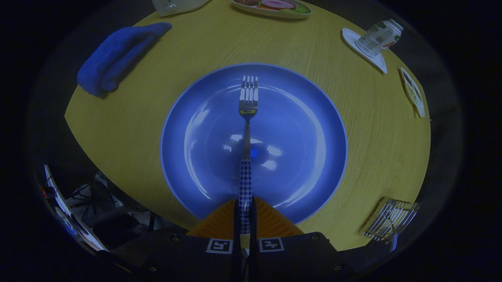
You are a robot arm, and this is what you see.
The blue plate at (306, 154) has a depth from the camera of 16 cm.
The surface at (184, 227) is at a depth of 15 cm.
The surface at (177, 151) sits 14 cm from the camera.
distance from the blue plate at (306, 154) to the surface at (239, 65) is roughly 13 cm
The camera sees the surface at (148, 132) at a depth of 16 cm.
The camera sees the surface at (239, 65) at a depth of 14 cm.
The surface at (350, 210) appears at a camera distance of 15 cm.
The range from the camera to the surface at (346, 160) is 14 cm.
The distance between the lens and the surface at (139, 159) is 16 cm.
